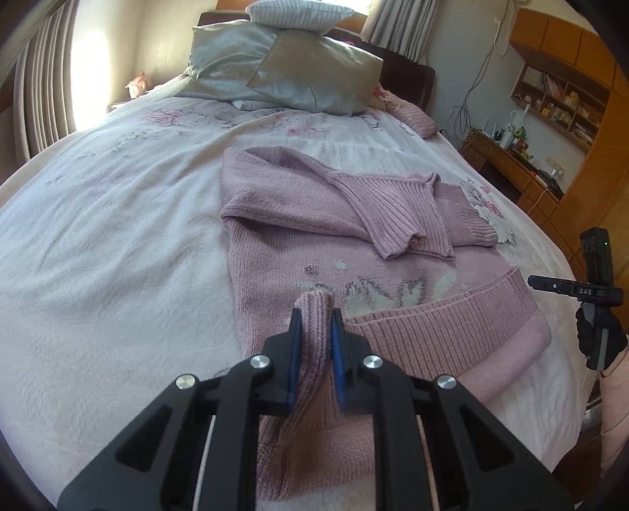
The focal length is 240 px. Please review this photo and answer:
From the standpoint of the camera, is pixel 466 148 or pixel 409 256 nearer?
pixel 409 256

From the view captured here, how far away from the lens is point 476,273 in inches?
11.54

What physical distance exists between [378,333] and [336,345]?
4.43 inches

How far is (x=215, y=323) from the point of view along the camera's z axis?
6.45 inches

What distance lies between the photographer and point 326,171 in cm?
32.5

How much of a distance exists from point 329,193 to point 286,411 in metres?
0.279

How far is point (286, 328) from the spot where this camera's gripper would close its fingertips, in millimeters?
54

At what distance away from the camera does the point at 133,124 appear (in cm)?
32.5

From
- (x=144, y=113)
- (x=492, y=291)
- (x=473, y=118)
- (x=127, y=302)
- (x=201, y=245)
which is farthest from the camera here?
(x=473, y=118)

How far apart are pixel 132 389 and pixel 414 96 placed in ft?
6.991

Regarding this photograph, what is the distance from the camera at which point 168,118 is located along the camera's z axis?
0.399 meters

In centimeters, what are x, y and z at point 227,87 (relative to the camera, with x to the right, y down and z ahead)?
(-28.1, -54.5, 58.9)

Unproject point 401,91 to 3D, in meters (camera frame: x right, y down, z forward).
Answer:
(0.661, -1.279, 1.445)

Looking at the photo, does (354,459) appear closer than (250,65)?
Yes

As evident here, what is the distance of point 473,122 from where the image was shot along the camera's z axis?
176.1cm

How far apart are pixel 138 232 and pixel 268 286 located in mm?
140

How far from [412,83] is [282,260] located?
6.451ft

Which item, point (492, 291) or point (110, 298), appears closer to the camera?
point (110, 298)

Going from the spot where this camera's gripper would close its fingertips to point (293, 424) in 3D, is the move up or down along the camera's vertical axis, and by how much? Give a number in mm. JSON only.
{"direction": "down", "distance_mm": 51}

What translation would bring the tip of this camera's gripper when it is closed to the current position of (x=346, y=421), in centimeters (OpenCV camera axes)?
(2.1, 7.6, 0.5)

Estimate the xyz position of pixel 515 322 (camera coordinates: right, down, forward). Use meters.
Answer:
(0.281, 0.091, 0.243)

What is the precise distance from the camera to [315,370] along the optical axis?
104mm

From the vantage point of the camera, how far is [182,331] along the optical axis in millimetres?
149

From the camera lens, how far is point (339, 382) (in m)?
0.075

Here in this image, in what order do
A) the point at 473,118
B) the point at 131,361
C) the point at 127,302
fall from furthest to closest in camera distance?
the point at 473,118
the point at 127,302
the point at 131,361

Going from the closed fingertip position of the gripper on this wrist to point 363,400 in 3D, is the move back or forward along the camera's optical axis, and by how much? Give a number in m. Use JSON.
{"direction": "back", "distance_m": 0.066}

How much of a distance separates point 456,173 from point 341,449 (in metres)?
0.812
